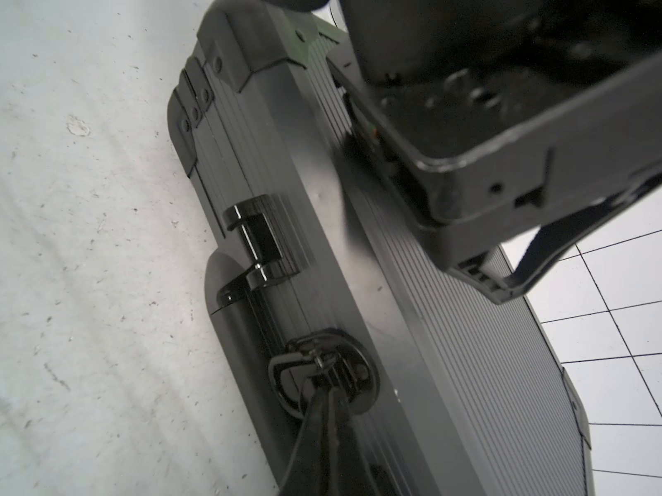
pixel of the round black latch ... (327, 369)
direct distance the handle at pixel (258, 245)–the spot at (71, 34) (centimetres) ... 17.4
